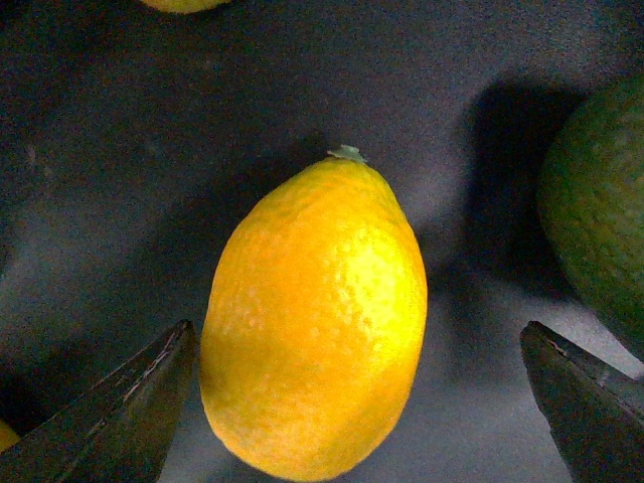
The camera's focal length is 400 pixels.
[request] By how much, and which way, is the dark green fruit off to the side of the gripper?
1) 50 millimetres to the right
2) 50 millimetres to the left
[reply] 1)
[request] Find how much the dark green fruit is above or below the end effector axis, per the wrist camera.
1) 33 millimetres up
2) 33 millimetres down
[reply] 1)
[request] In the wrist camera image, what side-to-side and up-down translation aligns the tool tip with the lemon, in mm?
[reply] 9 millimetres to the left, 17 millimetres up
